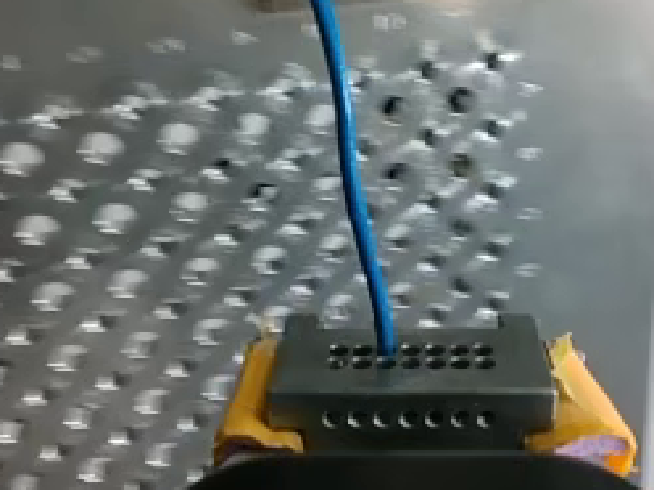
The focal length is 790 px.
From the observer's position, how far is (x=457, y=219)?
24.7cm

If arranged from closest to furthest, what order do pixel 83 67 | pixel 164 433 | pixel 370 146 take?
1. pixel 83 67
2. pixel 370 146
3. pixel 164 433

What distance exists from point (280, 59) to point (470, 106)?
2.26 inches

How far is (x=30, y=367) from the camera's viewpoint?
0.238 meters

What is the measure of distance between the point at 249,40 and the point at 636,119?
0.123 metres

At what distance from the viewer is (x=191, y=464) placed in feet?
0.854

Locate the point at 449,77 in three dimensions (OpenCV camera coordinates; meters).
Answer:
(0.036, -0.049, 0.228)

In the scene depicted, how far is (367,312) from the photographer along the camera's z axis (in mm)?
252

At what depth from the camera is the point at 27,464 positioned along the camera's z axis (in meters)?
0.249

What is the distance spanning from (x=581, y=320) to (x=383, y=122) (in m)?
0.102

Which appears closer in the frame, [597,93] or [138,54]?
[138,54]

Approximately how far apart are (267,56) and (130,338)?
0.301ft

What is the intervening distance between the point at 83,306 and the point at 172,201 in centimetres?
4.0

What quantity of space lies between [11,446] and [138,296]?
6.0cm

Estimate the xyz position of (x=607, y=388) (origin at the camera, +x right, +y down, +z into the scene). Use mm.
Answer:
(102, 52, 282)

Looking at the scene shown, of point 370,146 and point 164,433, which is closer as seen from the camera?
point 370,146

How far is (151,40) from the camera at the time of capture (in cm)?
21.1

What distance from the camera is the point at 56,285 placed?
0.230 metres

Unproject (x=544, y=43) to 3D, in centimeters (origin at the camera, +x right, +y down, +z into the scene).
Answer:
(6.4, -5.9, 23.0)

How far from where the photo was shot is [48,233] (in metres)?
0.225

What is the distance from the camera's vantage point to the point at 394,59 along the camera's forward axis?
0.224m

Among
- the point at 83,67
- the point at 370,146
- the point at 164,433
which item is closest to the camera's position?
the point at 83,67
